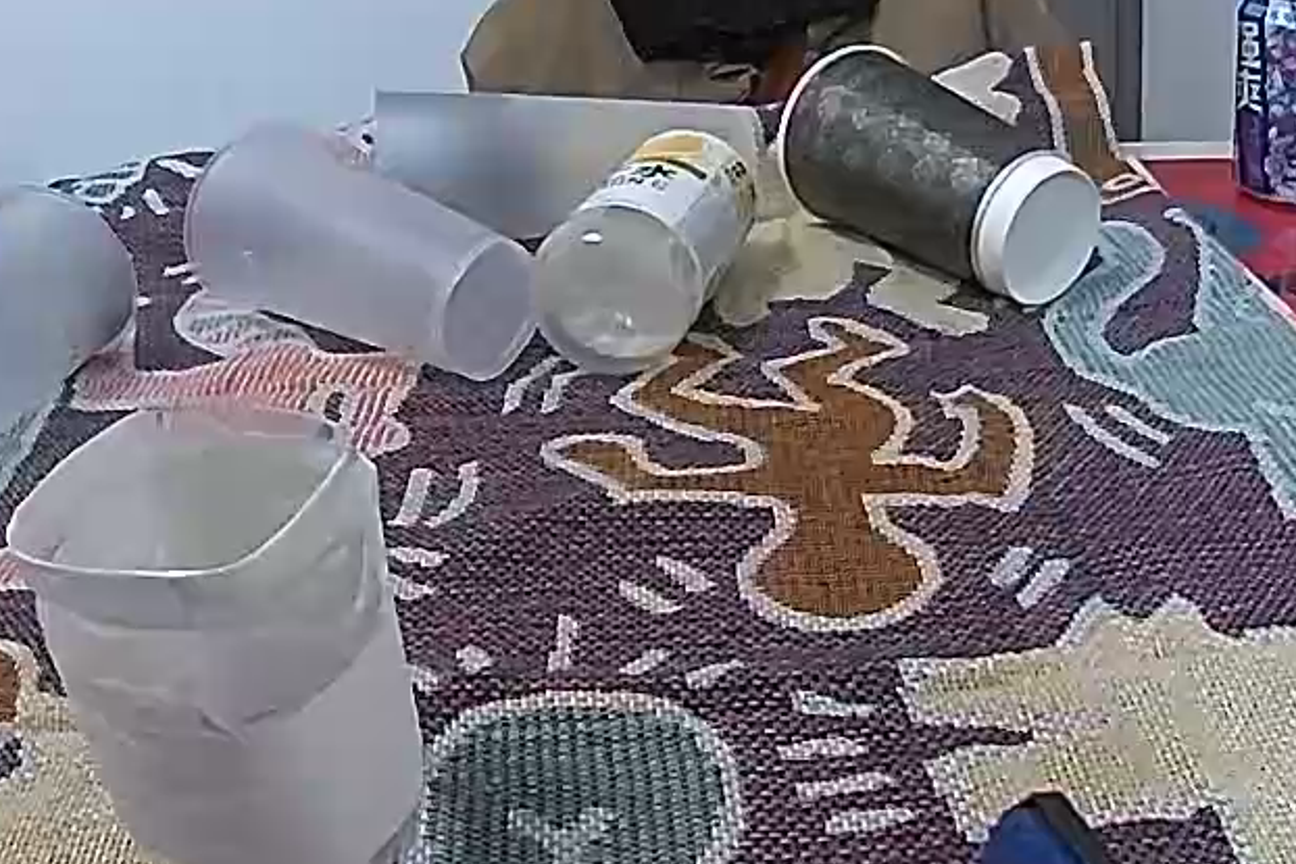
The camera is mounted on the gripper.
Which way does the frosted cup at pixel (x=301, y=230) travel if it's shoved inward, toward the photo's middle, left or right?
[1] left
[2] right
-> 2
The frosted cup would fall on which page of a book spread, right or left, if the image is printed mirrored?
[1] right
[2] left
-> 1
